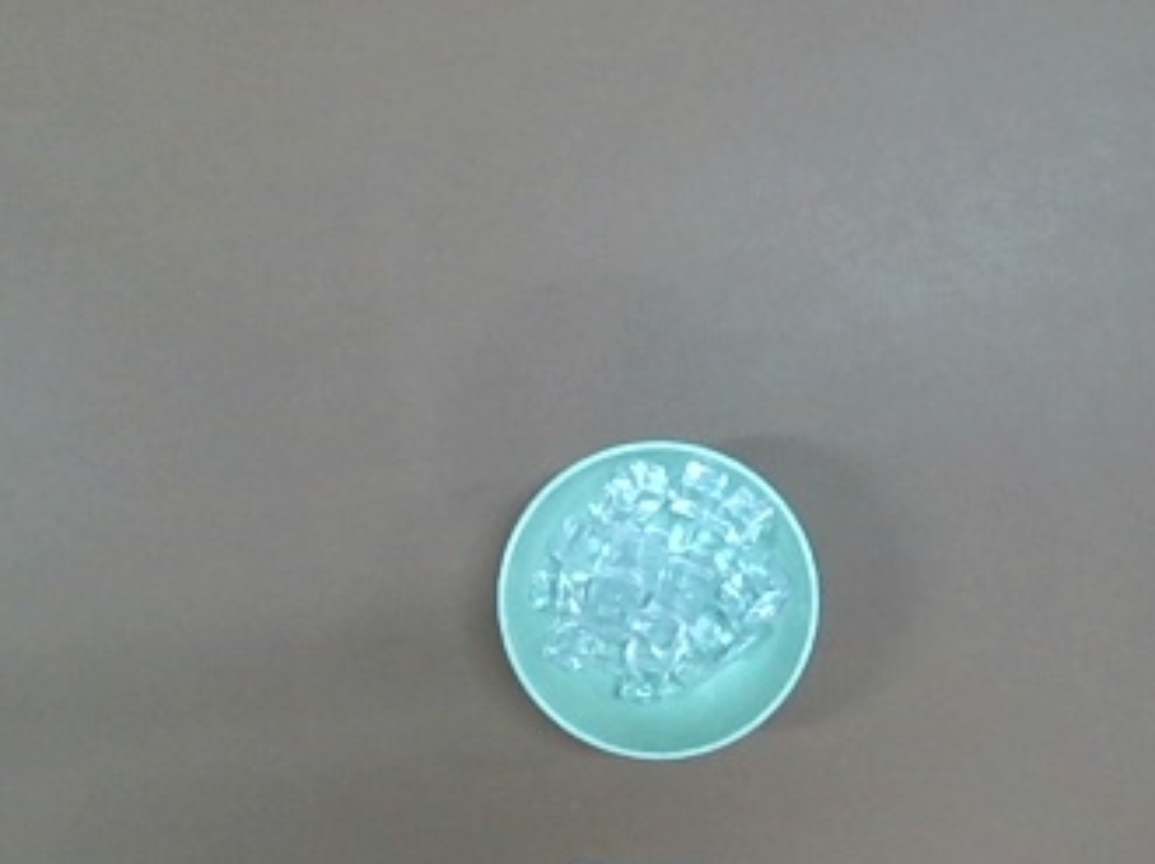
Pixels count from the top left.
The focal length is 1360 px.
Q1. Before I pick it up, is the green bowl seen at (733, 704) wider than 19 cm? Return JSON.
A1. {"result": false}

